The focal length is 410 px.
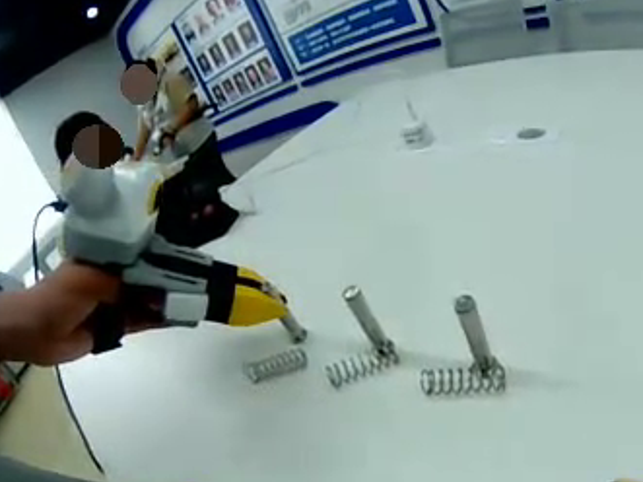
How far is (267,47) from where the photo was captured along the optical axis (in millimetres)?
2955

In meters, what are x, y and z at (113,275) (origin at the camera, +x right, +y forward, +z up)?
(-0.148, 0.262, -0.018)

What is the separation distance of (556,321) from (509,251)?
9.1 centimetres

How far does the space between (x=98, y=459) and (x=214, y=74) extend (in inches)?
145.81

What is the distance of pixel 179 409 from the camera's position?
34.5 cm

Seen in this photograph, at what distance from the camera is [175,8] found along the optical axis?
3.267m

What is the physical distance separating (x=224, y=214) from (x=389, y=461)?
55.5 centimetres

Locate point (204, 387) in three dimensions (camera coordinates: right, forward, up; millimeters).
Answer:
(-113, 352, -130)

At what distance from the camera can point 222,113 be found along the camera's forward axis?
3800 mm

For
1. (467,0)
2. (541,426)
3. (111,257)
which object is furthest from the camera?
(467,0)

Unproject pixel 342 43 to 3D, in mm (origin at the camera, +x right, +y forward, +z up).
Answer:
(85, 2550, 1339)

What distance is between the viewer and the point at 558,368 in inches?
7.81

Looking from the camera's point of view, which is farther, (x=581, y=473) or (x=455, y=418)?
(x=455, y=418)

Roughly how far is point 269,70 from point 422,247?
10.215 feet

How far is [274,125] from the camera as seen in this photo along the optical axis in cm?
346.4

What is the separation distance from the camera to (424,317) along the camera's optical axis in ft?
0.958

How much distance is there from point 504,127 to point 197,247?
1.744 ft

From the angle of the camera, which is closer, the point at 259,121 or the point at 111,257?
the point at 111,257

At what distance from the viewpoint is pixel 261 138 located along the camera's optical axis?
369.1cm

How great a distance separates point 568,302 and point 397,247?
0.597ft

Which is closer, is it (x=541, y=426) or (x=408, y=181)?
(x=541, y=426)

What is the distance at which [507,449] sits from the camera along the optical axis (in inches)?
6.90

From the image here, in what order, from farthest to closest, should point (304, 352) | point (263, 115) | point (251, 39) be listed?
point (263, 115) > point (251, 39) > point (304, 352)
